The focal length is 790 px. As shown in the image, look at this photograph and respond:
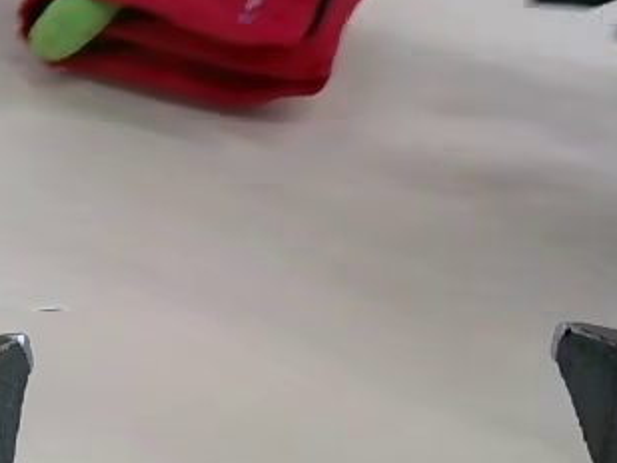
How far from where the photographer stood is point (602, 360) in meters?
0.096

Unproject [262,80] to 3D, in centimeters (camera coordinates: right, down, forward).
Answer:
(-2.3, -7.3, 39.0)

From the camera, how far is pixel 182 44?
1.269ft

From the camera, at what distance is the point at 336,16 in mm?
408

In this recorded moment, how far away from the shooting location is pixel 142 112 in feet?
1.190

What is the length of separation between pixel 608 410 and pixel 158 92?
1.038ft

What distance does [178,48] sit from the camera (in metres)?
0.389

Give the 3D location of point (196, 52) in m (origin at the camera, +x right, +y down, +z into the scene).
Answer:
(-0.054, -0.086, 0.385)

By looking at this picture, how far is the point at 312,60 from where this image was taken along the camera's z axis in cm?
38.2

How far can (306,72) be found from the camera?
0.383 meters

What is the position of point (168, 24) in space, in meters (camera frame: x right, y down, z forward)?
(-0.068, -0.101, 0.389)

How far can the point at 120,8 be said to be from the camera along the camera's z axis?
39.4cm

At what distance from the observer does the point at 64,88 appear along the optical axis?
370 mm
